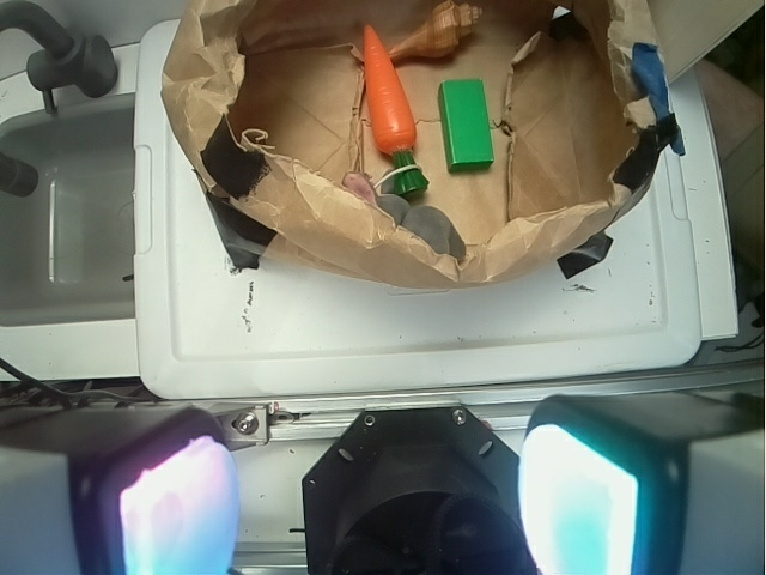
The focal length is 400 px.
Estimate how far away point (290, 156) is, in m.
0.29
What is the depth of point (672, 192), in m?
0.28
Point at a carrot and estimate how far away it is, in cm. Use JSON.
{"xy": [395, 131], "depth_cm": 26.2}
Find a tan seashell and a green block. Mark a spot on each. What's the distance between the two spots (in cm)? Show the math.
Tan seashell: at (450, 23), depth: about 26.3 cm
Green block: at (461, 96), depth: about 27.1 cm
Offset across the image: about 4.9 cm
Depth offset = 27.1 - 26.3 = 0.8 cm
Total distance = sqrt(offset across the image^2 + depth offset^2) = sqrt(4.9^2 + 0.8^2) = 5.0 cm
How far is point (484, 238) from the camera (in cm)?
27.9
